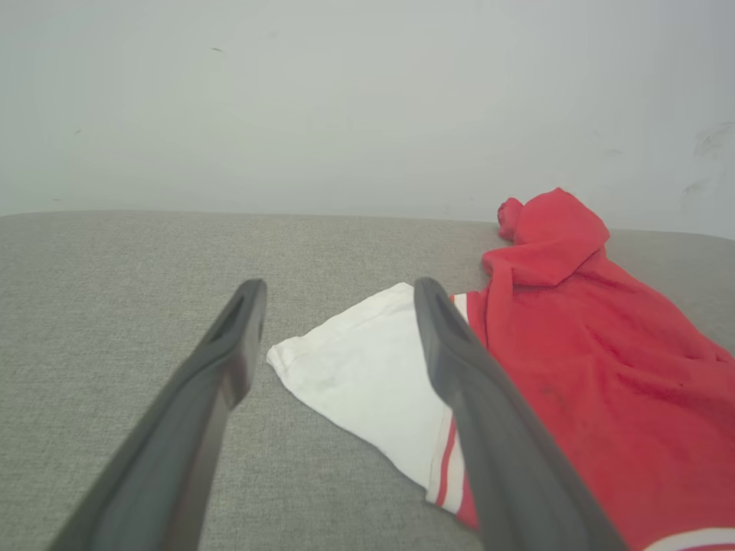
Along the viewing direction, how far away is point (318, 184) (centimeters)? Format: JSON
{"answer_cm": 59.8}
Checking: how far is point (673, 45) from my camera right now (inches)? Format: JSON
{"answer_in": 21.6}
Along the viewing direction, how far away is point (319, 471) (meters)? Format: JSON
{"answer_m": 0.198}
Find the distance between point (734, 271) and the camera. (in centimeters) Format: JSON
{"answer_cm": 45.8}
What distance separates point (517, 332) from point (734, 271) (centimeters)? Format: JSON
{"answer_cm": 38.3}
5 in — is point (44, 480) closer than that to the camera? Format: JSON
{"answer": false}
